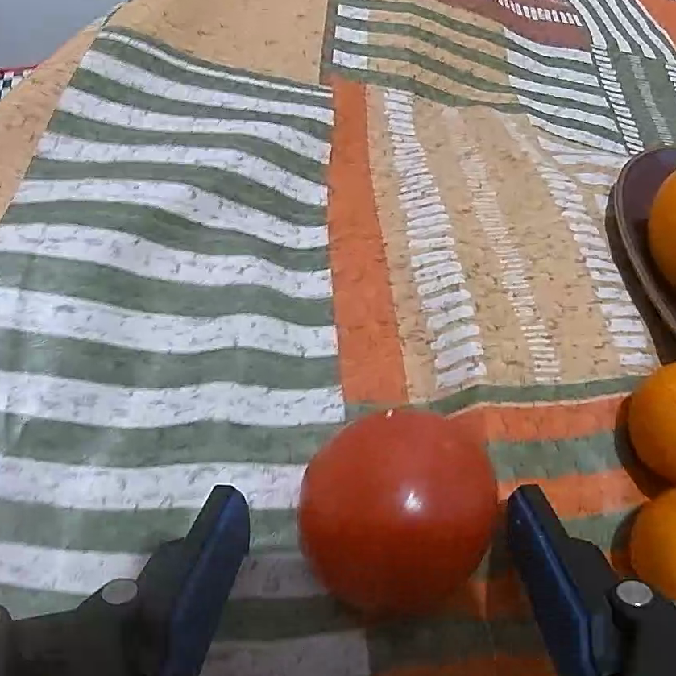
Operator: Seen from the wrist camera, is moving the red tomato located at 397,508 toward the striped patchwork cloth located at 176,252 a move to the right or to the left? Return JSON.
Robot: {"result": "left"}
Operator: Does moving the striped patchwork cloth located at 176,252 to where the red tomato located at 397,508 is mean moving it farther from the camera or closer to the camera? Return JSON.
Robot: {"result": "closer"}
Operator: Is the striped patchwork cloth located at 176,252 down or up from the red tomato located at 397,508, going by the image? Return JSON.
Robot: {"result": "up"}
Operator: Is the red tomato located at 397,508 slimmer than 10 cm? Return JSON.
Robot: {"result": true}
